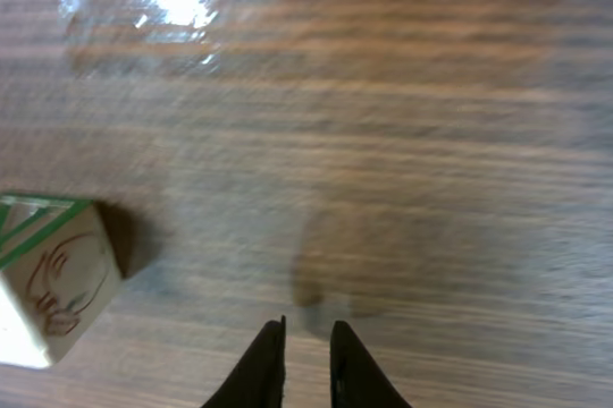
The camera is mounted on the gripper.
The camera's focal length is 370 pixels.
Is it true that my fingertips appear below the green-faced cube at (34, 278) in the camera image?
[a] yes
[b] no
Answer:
[a]
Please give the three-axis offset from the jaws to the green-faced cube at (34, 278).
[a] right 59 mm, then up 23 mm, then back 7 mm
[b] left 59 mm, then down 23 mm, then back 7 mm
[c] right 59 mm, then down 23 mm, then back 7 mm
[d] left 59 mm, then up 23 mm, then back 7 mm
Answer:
[d]
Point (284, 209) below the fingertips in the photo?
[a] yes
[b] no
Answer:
[b]
